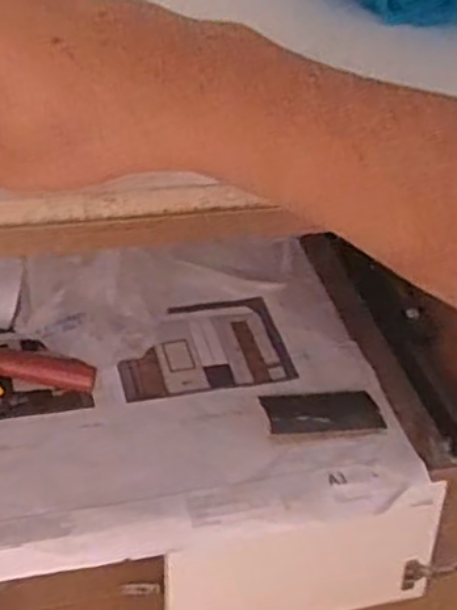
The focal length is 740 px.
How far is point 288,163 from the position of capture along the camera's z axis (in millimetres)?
252

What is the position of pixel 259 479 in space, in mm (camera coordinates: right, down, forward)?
(22, 134, 588)

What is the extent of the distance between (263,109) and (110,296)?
0.391 m

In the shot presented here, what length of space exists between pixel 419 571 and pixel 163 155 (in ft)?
3.524

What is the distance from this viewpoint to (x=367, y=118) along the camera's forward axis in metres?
0.251

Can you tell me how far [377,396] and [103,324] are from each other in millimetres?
244

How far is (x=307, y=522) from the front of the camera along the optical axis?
0.579 m

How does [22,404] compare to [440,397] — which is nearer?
[22,404]

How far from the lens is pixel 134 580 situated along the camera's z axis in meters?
1.100

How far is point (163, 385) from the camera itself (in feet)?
2.097

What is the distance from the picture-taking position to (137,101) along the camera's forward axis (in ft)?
0.791

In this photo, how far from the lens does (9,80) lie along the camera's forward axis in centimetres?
23.8

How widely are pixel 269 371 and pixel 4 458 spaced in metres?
0.245

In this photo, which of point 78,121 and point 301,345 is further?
point 301,345

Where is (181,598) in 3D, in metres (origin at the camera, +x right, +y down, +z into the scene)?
(-0.071, 0.421, 1.079)

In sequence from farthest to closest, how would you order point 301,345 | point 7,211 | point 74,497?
point 301,345
point 74,497
point 7,211

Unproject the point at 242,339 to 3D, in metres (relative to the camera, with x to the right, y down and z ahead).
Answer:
(0.011, 0.031, 0.692)

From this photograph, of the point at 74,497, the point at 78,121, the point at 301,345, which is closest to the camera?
the point at 78,121

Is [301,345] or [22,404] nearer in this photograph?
[22,404]

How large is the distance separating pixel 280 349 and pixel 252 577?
22.15 inches

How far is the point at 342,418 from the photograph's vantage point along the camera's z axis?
637 millimetres

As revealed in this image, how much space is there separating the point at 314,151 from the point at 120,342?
40.4 cm

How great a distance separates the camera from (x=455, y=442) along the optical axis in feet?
2.138
